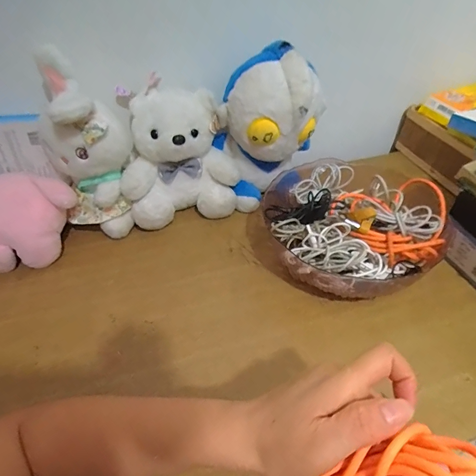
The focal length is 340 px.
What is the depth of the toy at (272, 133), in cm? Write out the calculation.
Opposite edges: (287, 41), (239, 210)
Real span ≈ 28.5 cm
Apparent span = √((287 - 239)² + (210 - 41)²) = 176 px
Depth = focal length · real span / apparent span = 340 · 28.5 / 176 = 55.1 cm
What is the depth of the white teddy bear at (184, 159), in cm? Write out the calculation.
Opposite edges: (154, 88), (153, 230)
Real span ≈ 22.8 cm
Apparent span = √((154 - 153)² + (230 - 88)²) = 142 px
Depth = focal length · real span / apparent span = 340 · 22.8 / 142 = 54.6 cm
